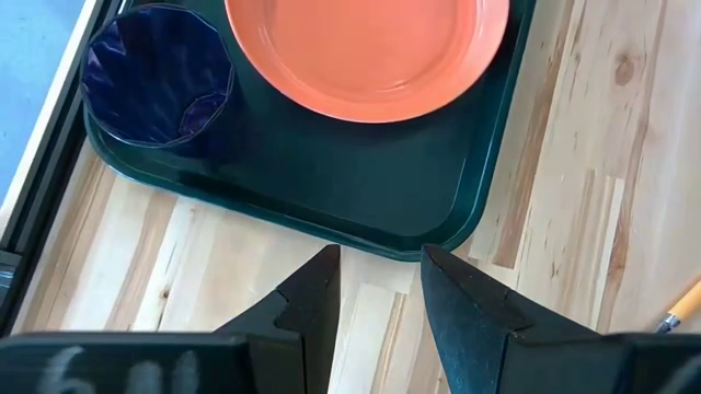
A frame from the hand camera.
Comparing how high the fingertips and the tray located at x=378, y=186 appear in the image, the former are lower.
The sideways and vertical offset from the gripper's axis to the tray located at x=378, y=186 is 0.01 m right and 0.04 m down.
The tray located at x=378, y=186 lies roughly 0.22 m from the fingertips.
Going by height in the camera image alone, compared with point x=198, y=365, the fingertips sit higher.
